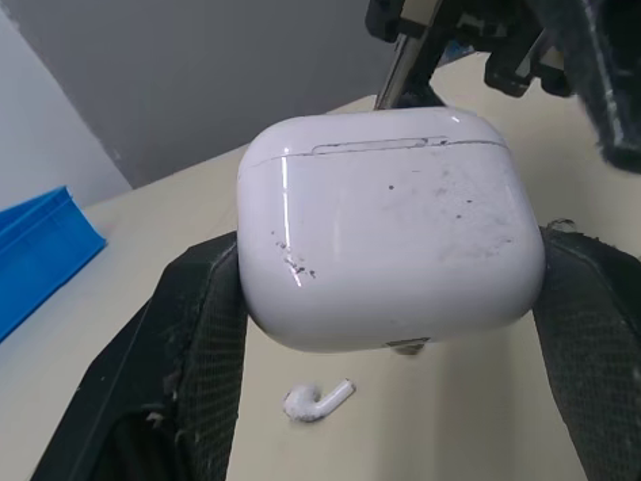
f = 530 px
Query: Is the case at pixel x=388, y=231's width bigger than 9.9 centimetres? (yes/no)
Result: No.
